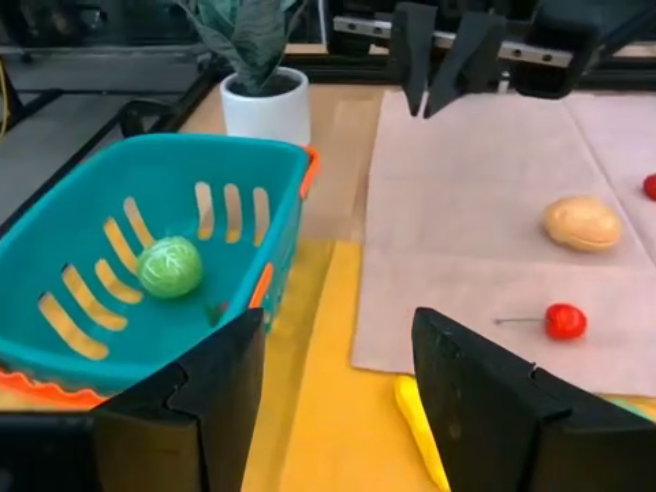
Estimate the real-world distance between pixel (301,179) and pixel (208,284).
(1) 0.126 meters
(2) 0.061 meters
(1)
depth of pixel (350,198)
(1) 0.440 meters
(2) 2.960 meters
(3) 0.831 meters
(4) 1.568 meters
(1)
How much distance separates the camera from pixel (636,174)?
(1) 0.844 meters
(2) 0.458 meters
(2)
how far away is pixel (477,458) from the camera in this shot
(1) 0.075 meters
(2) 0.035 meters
(1)
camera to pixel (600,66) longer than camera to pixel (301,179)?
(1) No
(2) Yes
(2)
